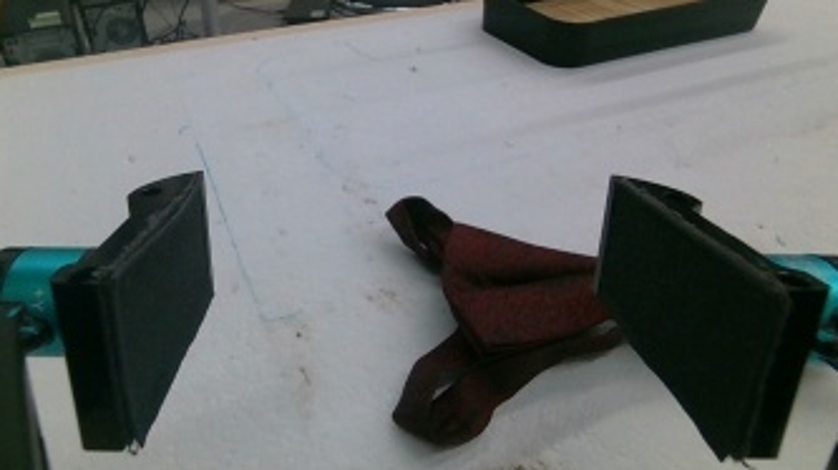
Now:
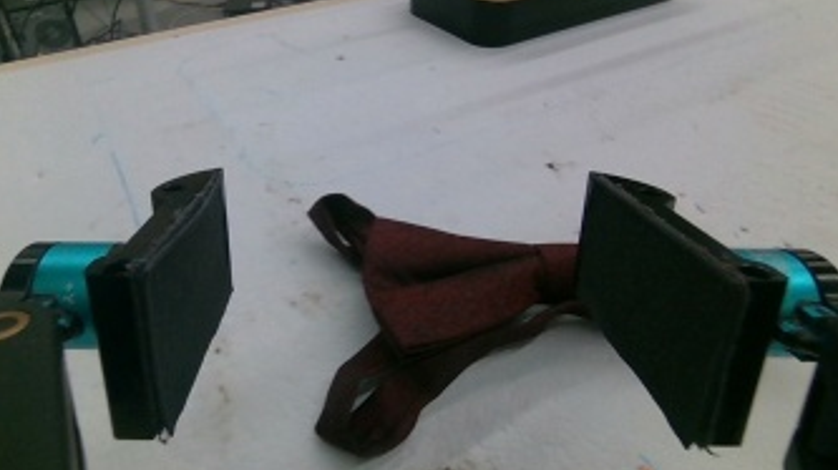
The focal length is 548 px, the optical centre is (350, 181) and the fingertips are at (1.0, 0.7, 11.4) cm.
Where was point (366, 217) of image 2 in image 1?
[444, 221]
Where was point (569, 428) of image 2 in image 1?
[642, 441]
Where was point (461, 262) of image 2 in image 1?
[540, 271]
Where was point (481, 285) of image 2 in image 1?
[561, 294]
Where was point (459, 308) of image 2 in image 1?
[539, 314]
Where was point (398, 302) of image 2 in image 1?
[479, 303]
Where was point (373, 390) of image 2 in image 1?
[451, 384]
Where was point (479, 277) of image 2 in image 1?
[558, 286]
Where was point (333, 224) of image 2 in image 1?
[411, 226]
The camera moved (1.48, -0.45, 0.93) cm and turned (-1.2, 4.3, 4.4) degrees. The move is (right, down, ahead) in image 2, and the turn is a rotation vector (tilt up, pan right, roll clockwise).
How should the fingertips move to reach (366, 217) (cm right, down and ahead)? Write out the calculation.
Same point in image 1: (444, 221)
Lens distortion: small
With the camera's turn undone = (444, 221) rotated by (1.2, -4.3, -4.4) degrees = (404, 203)
Parallax in x = 404 − 366 = 38 px
Pixels from centre = 404 − 350 = 54 px
Depth = (focal length × move right − pixels from centre × move ahead) / parallax = (548 × 1.48 − 54 × 0.93) / 38 = (811.04 − 50.22) / 38 = 760.82 / 38 = 20.0 cm
Right of the camera = (x − centre x) × depth / focal length = (366 − 350) × 20.0 / 548 = 0.6 cm
Down from the camera = (y − centre y) × depth / focal length = (217 − 181) × 20.0 / 548 = 1.3 cm
From the fingertips = (right, down, depth) − fingertips = (0.6, 1.3, 20.0) − (1.0, 0.7, 11.4) = (-0.4, 0.6, 8.6) cm
Between the fingers? no
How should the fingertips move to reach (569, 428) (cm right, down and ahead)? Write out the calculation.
Same point in image 1: (642, 441)
Lens distortion: small
With the camera's turn undone = (642, 441) rotated by (1.2, -4.3, -4.4) degrees = (606, 397)
Parallax in x = 606 − 569 = 37 px
Pixels from centre = 606 − 350 = 256 px
Depth = (focal length × move right − pixels from centre × move ahead) / parallax = (548 × 1.48 − 256 × 0.93) / 37 = (811.04 − 238.08) / 37 = 572.96 / 37 = 15.5 cm
Right of the camera ≈ 6.3 cm
Down from the camera ≈ 7.1 cm
From the fingertips = (right, down, depth) − fingertips = (6.3, 7.1, 15.5) − (1.0, 0.7, 11.4) = (5.3, 6.4, 4.1) cm
Between the fingers? no
